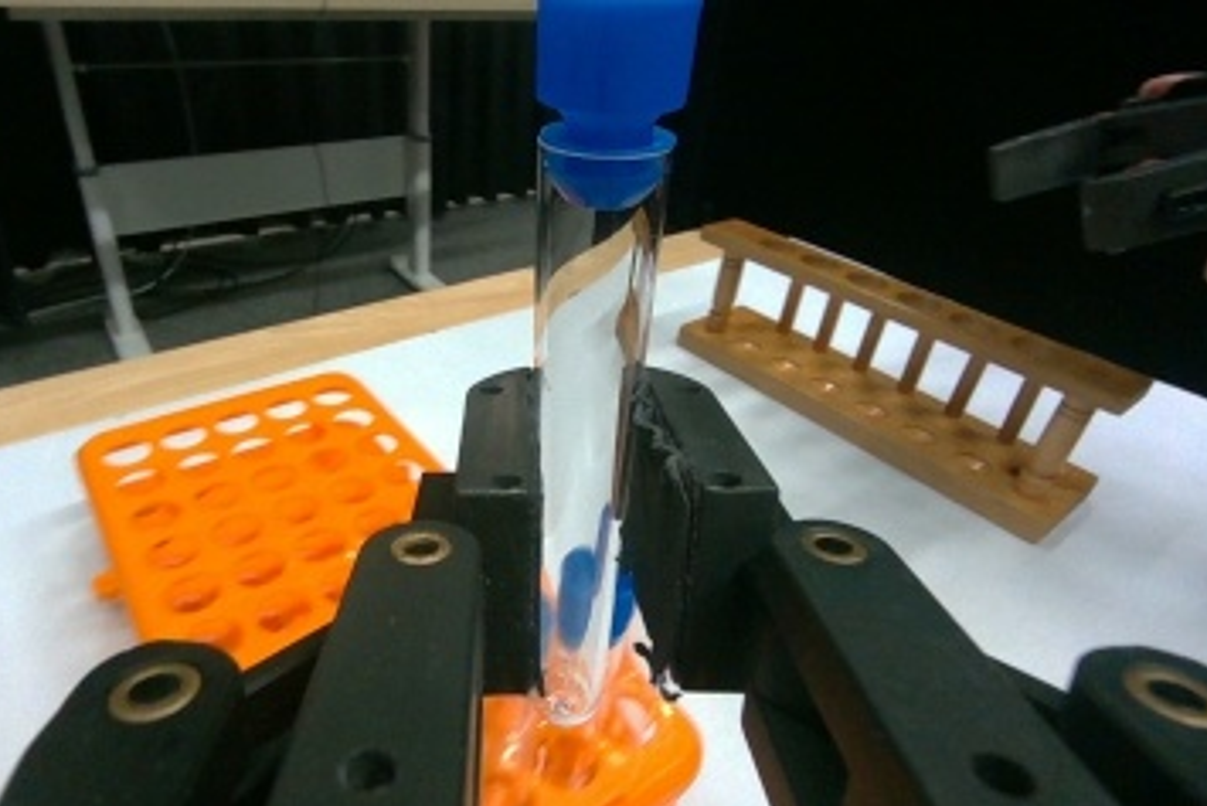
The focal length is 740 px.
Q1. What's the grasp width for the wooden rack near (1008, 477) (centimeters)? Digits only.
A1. 9.0

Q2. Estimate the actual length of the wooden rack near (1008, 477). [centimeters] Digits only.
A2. 21.4

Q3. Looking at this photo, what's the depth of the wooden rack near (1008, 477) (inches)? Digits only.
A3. 15.1

